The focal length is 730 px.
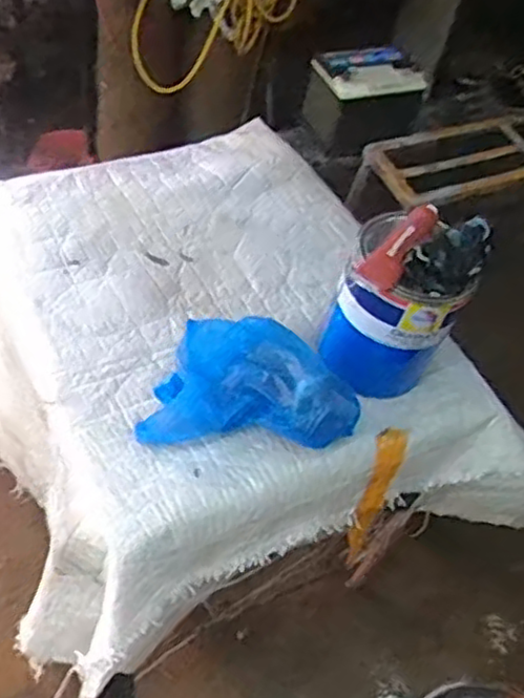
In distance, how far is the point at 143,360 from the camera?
3.345ft

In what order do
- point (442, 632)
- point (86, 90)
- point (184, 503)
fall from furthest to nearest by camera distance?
1. point (86, 90)
2. point (442, 632)
3. point (184, 503)

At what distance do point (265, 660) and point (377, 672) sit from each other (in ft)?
0.801

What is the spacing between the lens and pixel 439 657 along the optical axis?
1.548 metres

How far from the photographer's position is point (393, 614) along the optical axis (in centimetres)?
158.5

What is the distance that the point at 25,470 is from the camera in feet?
4.465

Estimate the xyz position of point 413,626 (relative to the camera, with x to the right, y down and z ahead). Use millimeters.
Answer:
(334, 612, 1591)

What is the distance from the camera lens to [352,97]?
1891 millimetres

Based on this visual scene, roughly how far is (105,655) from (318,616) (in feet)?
2.449

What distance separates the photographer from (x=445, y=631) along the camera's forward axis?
65.75 inches

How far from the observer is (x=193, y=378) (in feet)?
2.901

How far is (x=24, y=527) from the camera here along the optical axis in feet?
5.219

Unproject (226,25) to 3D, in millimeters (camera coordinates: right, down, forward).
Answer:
(-99, -877, 2021)

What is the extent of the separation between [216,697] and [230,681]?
0.133ft

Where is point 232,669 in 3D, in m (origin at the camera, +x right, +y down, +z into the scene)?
(-0.060, 0.657, 1.455)

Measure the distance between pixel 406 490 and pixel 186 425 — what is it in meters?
0.371

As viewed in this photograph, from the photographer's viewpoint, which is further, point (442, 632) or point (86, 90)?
point (86, 90)

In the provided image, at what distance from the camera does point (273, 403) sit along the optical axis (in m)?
0.913

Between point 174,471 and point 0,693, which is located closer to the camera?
point 174,471

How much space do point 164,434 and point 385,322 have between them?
1.048 feet

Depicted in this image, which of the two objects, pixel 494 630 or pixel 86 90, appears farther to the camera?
pixel 86 90

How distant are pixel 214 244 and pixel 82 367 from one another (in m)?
0.321

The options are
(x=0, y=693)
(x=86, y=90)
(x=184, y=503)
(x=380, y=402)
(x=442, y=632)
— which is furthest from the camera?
(x=86, y=90)
